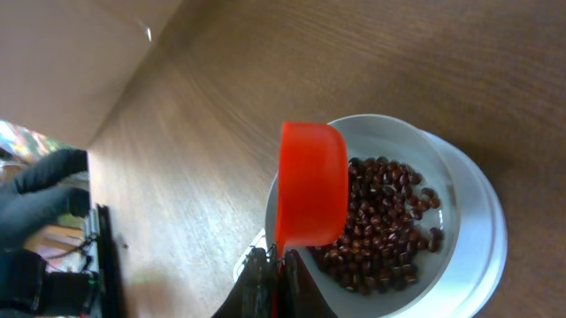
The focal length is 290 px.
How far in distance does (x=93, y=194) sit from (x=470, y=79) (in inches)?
30.52

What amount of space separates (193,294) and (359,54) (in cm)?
34.2

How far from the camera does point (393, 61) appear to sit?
0.287 metres

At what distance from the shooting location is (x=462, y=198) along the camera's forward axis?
168mm

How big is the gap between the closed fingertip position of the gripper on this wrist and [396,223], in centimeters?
11.3

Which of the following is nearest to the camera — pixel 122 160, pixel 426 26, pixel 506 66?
pixel 506 66

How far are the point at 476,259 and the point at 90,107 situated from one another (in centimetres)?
96.4

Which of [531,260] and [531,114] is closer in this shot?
[531,260]

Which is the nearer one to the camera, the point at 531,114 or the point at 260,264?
the point at 260,264

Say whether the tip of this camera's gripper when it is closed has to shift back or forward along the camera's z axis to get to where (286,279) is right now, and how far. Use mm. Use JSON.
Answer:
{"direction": "back", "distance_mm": 24}

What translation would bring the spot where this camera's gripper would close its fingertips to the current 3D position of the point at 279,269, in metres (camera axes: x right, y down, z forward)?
(0.000, -0.005, -0.017)

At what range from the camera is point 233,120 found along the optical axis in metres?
0.424

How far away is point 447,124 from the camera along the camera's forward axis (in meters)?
0.231

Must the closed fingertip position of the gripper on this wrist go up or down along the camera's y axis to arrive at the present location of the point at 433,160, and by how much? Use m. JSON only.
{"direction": "up", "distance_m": 0.034}

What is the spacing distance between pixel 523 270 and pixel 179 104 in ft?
1.805

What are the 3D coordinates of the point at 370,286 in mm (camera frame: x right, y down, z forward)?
(56, 80, 178)

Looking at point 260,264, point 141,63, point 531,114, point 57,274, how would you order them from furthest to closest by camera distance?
point 141,63 → point 57,274 → point 531,114 → point 260,264

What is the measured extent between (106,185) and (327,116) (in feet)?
1.886

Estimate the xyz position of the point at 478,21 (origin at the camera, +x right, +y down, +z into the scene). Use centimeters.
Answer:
(17.1, -11.9, 24.7)

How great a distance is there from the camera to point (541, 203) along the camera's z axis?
17.8cm

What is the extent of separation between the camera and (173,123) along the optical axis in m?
0.550

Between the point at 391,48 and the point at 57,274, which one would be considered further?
the point at 57,274

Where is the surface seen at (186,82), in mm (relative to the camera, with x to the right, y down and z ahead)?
(-192, -155, 583)

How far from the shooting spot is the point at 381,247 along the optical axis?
0.592ft

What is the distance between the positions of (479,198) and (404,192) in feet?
0.135

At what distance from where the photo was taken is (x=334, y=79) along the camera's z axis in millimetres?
328

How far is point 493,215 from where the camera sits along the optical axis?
0.549 ft
